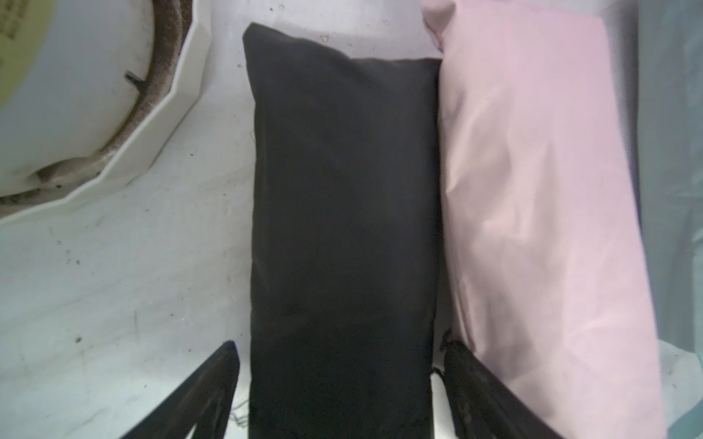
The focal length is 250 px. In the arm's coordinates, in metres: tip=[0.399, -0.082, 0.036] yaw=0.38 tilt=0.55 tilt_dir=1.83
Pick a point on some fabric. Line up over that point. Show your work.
Fabric: at (362, 349)
Spot straight below the gripper: (346, 355)
Gap right in the image ≈ 0.004 m
Gap up in the image ≈ 0.008 m
Image right, in the arm's axes = (cos(yaw), sin(yaw)) = (cos(0.38), sin(0.38)) = (0.929, 0.371)
Image up, in the arm's axes = (-sin(yaw), cos(yaw)) = (-0.371, 0.929)
Move = gap right × image right + gap up × image up = 0.004 × (0.929, 0.371) + 0.008 × (-0.371, 0.929) = (0.001, 0.009) m
New position = tip + move = (0.399, -0.082) + (0.001, 0.009) = (0.400, -0.073) m
Length of the move = √(0.001² + 0.009²) = 0.009 m
Already lined up (within 0.02 m)? 0.009 < 0.02, so yes
